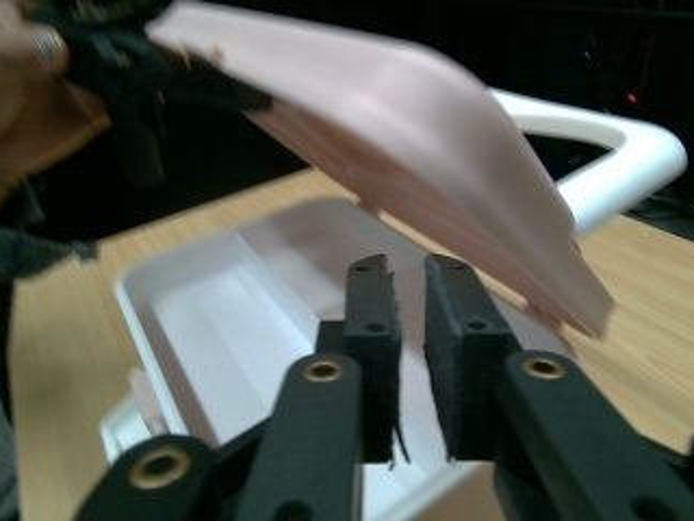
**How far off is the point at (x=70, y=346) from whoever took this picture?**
435 mm

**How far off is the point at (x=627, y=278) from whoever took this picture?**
431 mm

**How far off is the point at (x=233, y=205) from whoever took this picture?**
640 mm

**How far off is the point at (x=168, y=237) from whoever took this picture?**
582 mm

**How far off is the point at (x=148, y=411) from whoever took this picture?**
198 mm

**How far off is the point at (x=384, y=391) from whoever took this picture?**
78 mm

